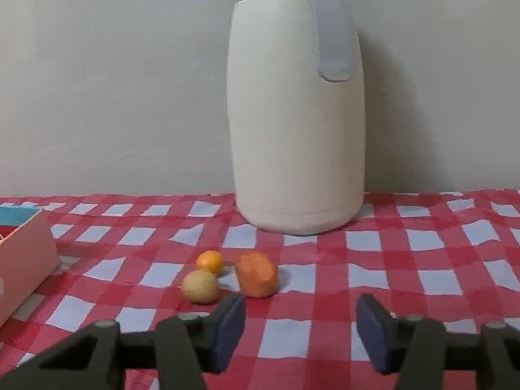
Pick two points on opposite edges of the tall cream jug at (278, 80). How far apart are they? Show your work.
Physical size ≈ 11.8 cm
Opposite edges: (227, 83), (362, 76)
Size in pixels = √((362 − 227)² + (83 − 76)²) = 135 px
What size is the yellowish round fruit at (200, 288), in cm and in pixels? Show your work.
Physical size ≈ 2.4 cm
Opposite edges: (200, 269), (200, 303)
Size in pixels = 303 − 269 = 34 px
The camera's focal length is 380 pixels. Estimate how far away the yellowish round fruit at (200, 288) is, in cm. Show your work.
Distance = focal length × physical size / size in pixels = 380 × 2.4 / 34 = 26.8 cm
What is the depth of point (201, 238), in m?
0.346
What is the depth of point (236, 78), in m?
0.312
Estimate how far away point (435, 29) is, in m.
0.387
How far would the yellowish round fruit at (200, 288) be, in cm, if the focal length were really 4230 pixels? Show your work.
Distance = focal length × physical size / size in pixels = 4230 × 2.4 / 34 = 298.6 cm
